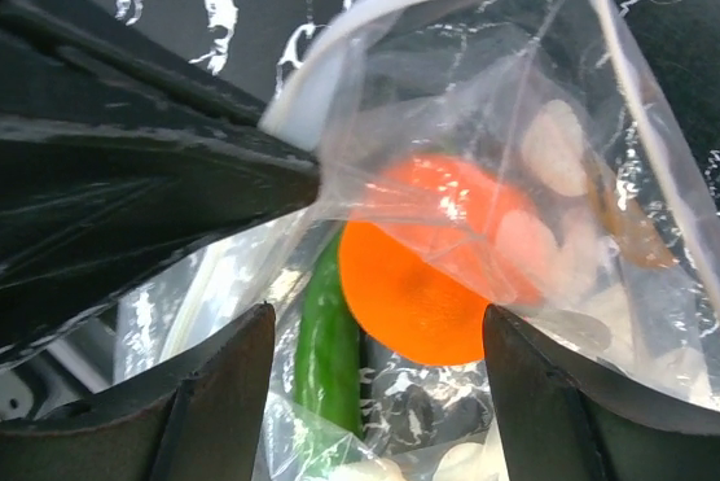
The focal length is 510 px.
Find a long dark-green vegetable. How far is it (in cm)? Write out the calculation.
Position in the image: (328, 353)
Edge pixels: (323, 251), (328, 419)
Size in pixels = sqrt((328 - 323)^2 + (419 - 251)^2) = 168 px
Physical size: about 7.4 cm
Distance = focal length * physical size / size in pixels = 510 * 7.4 / 168 = 22.5 cm
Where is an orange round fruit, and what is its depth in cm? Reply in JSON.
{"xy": [417, 275], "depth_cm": 16.5}
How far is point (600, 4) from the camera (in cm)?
20.5
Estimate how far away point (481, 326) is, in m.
0.16
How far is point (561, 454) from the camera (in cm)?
8.5
